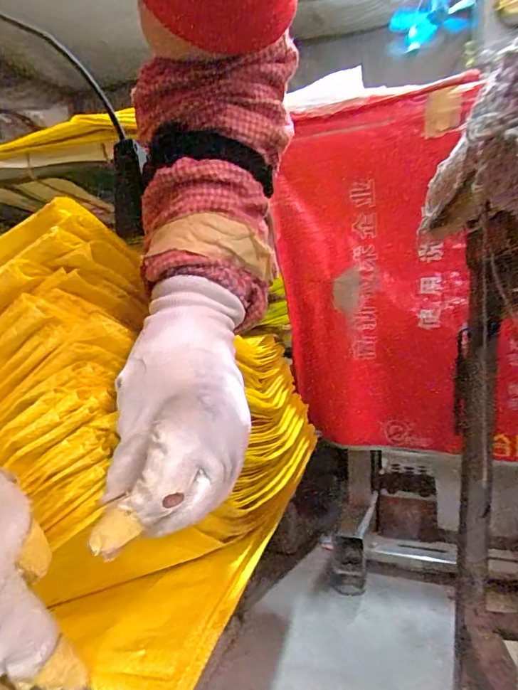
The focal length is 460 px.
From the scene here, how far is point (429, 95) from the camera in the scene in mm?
649

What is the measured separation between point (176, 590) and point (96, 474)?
0.357ft

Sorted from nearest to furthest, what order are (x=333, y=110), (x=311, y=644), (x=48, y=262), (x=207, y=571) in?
(x=48, y=262) → (x=207, y=571) → (x=311, y=644) → (x=333, y=110)

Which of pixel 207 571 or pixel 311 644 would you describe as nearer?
pixel 207 571

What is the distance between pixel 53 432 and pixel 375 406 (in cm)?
63.5

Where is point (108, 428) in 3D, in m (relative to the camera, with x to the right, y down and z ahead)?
(-0.082, 0.045, 0.250)

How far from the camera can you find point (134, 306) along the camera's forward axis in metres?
0.308

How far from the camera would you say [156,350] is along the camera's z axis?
237 mm

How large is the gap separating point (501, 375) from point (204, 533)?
9.05 inches

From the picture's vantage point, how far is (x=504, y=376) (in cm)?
31.6

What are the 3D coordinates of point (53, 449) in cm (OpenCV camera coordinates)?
(-11.2, 5.7, 25.3)

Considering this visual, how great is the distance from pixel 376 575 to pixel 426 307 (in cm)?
46.2

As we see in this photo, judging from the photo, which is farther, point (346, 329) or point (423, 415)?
point (346, 329)

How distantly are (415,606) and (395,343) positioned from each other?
408 millimetres

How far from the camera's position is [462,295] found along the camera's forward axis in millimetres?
642

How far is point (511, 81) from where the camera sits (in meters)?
0.179

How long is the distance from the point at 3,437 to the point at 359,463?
71.8cm

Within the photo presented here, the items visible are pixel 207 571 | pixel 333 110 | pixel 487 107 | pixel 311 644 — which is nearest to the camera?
pixel 487 107

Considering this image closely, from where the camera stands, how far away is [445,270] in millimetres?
679

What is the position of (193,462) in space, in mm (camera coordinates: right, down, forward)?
(-30, 54, 212)

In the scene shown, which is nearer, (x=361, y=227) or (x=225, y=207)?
(x=225, y=207)

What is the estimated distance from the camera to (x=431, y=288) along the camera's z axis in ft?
2.269

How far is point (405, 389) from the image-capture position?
0.727 m
